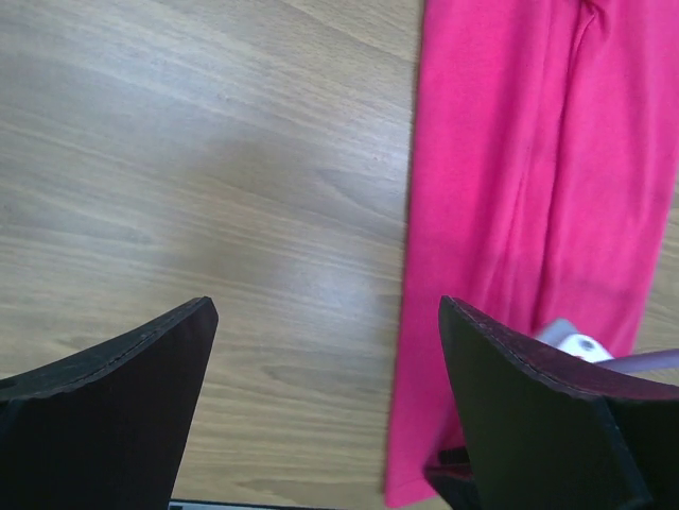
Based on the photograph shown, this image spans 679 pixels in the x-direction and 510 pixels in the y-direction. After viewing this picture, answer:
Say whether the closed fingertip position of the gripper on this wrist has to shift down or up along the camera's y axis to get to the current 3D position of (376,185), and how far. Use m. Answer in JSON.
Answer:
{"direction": "up", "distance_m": 0.064}

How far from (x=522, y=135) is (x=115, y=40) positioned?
0.811 feet

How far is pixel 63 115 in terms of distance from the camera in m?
0.210

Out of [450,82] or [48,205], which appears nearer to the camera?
[48,205]

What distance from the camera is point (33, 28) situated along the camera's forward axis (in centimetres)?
19.8

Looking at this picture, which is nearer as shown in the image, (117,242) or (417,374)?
(117,242)

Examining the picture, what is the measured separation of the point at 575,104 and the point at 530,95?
3.8 centimetres

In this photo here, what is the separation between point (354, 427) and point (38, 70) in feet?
0.960

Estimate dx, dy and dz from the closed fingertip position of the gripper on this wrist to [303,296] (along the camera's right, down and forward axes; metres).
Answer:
(-0.019, 0.007, 0.123)

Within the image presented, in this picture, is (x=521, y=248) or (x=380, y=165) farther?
(x=521, y=248)

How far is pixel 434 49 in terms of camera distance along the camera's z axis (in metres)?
0.247

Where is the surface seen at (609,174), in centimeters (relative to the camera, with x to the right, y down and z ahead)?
(20.0, -6.5, 30.8)

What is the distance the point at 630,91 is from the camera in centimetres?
29.3

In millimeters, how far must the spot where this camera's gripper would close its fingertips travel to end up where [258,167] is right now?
125

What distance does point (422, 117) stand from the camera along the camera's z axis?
0.257 metres

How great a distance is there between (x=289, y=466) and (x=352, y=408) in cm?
6.4

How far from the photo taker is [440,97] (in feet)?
0.840

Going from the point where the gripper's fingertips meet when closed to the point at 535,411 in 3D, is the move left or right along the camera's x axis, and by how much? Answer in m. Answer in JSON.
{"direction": "right", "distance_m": 0.042}

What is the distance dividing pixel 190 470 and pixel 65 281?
0.152m

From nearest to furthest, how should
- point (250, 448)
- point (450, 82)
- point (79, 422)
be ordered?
1. point (79, 422)
2. point (450, 82)
3. point (250, 448)

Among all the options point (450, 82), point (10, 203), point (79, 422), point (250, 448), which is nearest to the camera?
point (79, 422)

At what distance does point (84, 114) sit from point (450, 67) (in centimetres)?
20.9

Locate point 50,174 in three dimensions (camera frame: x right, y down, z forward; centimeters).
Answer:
(-15.4, -4.5, 21.6)

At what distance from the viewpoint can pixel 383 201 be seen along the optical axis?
27.0cm

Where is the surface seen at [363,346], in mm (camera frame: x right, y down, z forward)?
(15, 61, 295)

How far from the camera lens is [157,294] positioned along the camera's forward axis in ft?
0.811

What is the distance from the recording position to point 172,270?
9.67 inches
